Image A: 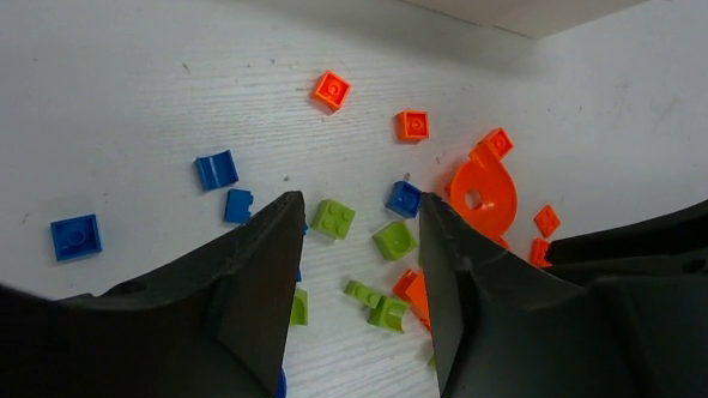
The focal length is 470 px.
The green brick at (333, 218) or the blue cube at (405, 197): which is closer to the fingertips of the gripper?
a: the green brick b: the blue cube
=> a: the green brick
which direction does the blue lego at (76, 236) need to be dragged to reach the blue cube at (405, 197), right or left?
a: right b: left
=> a: right
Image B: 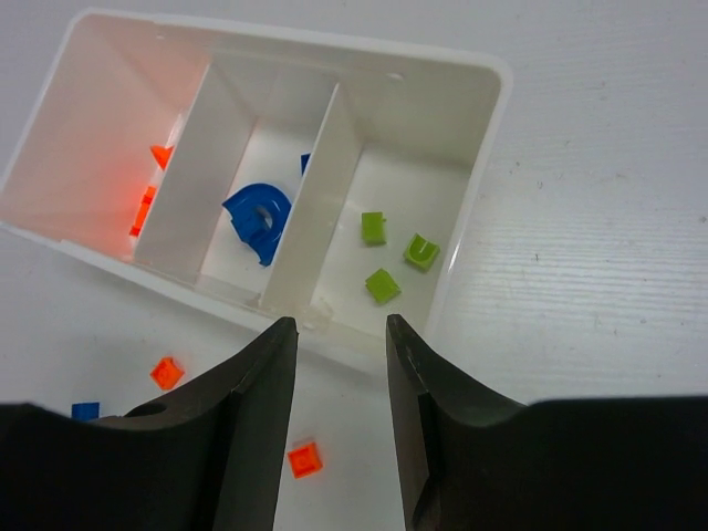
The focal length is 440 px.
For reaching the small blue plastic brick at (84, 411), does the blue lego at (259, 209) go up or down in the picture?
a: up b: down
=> b: down
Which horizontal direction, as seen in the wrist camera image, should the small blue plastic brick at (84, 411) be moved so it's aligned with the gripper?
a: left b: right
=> b: right
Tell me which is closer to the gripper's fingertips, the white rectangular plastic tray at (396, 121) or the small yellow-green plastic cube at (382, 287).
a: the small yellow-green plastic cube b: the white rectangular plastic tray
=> a: the small yellow-green plastic cube
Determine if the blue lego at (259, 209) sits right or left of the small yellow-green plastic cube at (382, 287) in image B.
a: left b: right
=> a: left
